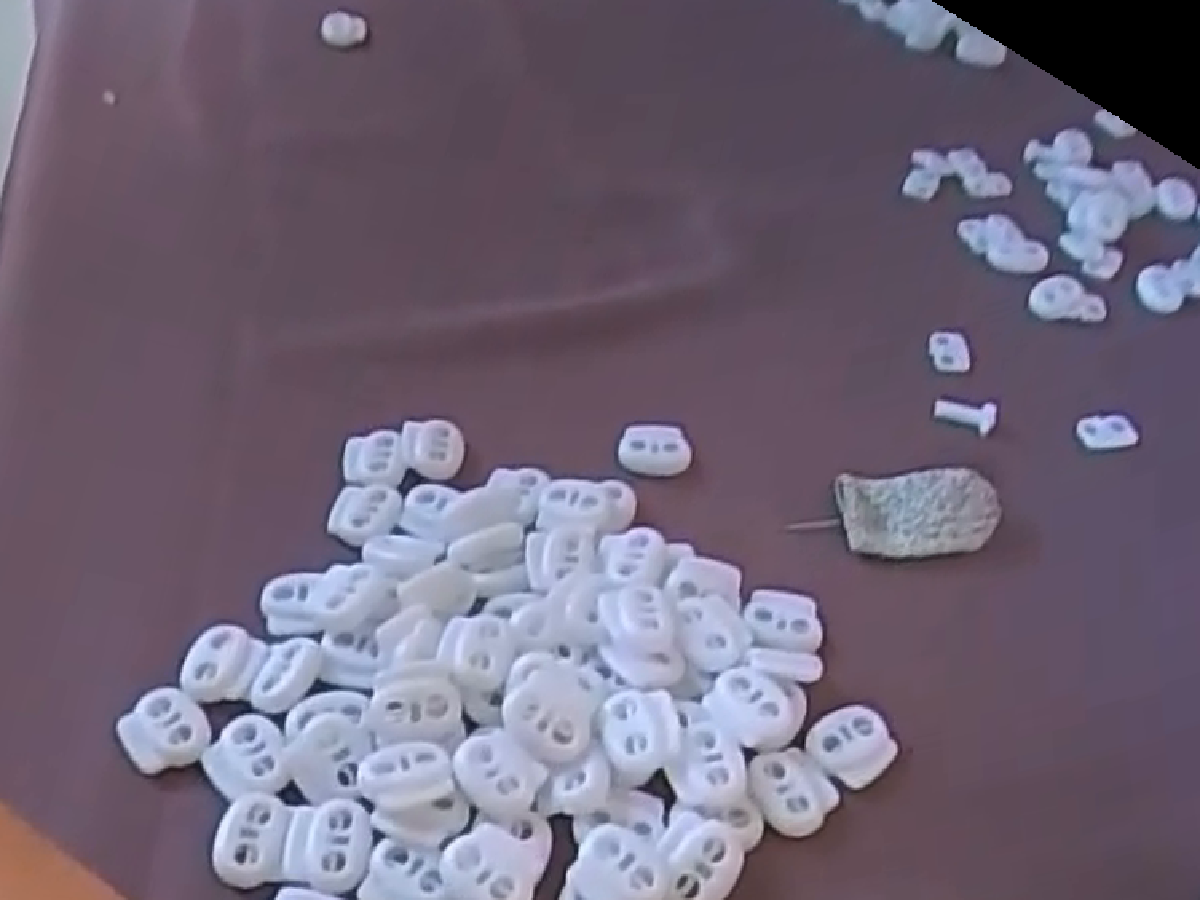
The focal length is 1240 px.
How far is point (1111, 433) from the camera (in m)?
0.405
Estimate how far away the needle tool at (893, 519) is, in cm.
37.2
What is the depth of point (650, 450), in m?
0.388
